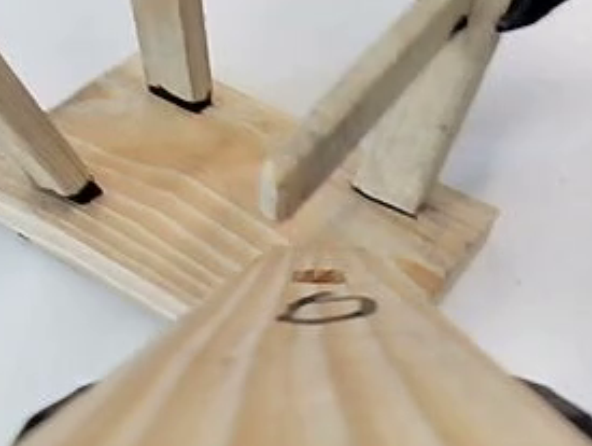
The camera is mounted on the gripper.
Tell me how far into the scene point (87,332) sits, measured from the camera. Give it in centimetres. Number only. 30.3
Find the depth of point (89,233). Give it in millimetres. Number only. 312
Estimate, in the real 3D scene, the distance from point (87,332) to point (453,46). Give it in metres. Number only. 0.204
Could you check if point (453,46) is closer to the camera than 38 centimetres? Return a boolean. True
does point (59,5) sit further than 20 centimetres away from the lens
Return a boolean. True
